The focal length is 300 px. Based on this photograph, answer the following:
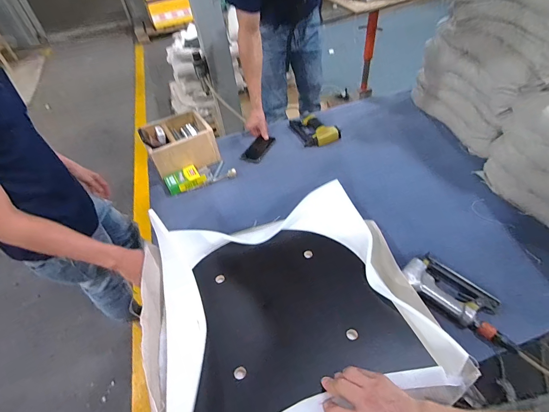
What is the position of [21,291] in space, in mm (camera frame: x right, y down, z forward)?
(-1413, 477, 1699)

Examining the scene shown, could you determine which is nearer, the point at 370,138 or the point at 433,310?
the point at 433,310

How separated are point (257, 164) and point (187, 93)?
1566mm

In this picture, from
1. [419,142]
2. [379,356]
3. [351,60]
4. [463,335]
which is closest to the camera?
[379,356]

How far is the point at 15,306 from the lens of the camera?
5.454ft

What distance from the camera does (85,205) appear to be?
36.54 inches

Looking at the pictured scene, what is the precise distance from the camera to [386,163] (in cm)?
105.3

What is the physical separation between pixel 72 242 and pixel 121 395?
1031mm

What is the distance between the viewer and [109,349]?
4.754ft

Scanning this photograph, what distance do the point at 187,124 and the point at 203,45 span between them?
0.57 meters

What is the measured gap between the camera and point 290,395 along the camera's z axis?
0.52m

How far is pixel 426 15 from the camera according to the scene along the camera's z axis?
1521 mm

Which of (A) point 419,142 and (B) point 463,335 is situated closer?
(B) point 463,335

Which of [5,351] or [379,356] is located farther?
[5,351]

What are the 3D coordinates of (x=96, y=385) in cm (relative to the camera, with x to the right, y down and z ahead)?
(-81.2, 82.0, 139.1)

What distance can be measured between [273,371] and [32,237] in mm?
584

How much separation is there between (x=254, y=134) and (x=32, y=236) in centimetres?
78.0

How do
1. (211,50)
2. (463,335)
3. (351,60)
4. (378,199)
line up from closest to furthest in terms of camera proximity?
(463,335) < (378,199) < (211,50) < (351,60)

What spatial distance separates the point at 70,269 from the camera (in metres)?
0.94

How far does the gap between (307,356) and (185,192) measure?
667mm

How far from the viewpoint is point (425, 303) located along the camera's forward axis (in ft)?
2.25

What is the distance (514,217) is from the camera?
2.725 ft

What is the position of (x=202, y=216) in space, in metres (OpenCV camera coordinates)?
(-0.223, 0.034, 0.949)
